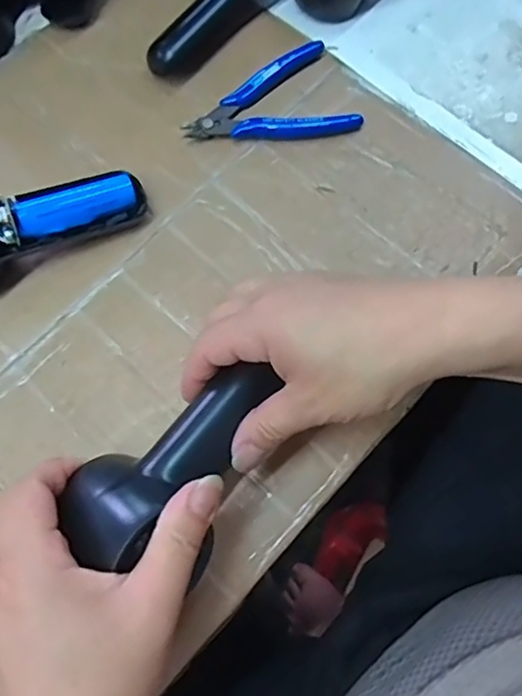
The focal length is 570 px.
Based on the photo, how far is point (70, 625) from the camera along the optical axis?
0.24 meters

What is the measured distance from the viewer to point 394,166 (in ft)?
1.29

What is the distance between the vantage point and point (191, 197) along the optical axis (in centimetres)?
39.4

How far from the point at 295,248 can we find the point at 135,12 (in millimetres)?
238

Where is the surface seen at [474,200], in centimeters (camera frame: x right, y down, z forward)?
(14.7, -10.2, 38.2)

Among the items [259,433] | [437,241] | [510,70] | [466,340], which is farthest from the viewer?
[510,70]

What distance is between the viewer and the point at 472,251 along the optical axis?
1.217 ft

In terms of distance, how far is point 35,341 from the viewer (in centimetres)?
36.9

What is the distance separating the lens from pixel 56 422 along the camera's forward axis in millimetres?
353

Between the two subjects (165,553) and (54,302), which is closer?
(165,553)

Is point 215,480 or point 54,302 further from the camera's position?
point 54,302

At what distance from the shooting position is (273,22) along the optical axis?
43.7cm

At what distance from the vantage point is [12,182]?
0.40 meters

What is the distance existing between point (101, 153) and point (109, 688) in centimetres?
32.7

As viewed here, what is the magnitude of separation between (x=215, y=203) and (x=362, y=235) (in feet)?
0.34

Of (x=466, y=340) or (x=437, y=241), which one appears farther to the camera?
(x=437, y=241)

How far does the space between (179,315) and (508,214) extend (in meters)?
0.23

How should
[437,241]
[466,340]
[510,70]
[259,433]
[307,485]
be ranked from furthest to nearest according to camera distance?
[510,70]
[437,241]
[307,485]
[259,433]
[466,340]

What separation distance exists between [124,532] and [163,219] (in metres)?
0.21

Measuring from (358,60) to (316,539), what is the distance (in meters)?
0.81

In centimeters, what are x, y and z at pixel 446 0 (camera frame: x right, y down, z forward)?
(14.8, -27.8, 43.6)

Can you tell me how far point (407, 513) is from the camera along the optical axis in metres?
0.57

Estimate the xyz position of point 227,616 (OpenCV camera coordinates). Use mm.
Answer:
(-18, 146, 322)
